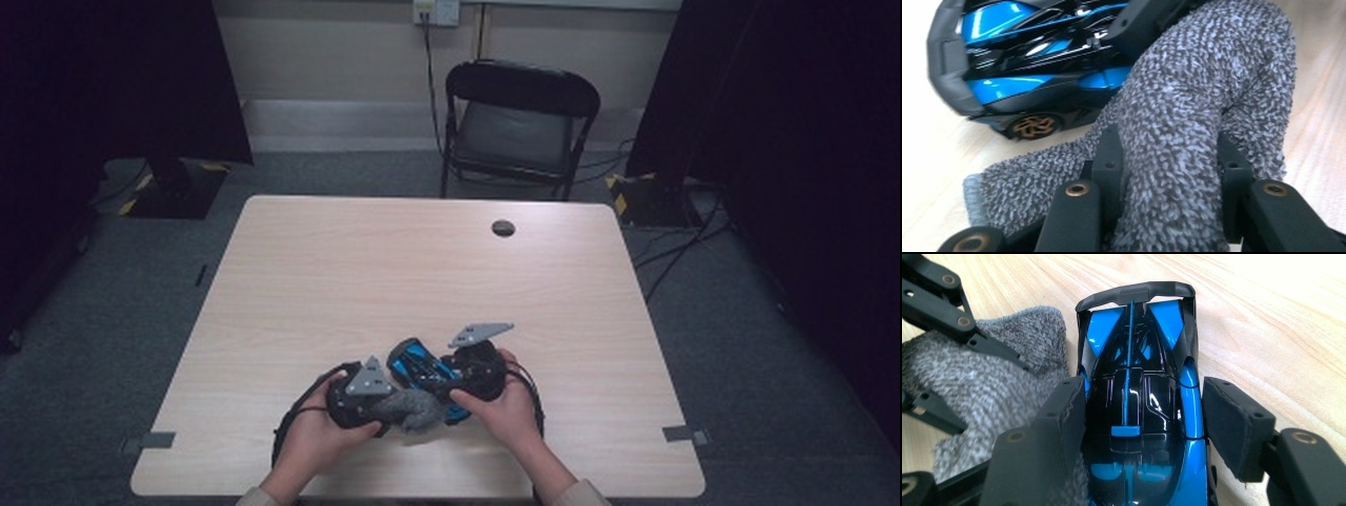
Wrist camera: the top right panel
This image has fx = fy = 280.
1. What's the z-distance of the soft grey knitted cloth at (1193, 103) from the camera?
2.8 inches
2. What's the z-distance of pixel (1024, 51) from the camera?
4.6 inches
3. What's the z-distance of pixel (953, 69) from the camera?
4.3 inches
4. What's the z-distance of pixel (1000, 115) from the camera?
4.1 inches
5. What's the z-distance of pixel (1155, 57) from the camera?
3.2 inches
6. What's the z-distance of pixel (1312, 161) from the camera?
5.1 inches
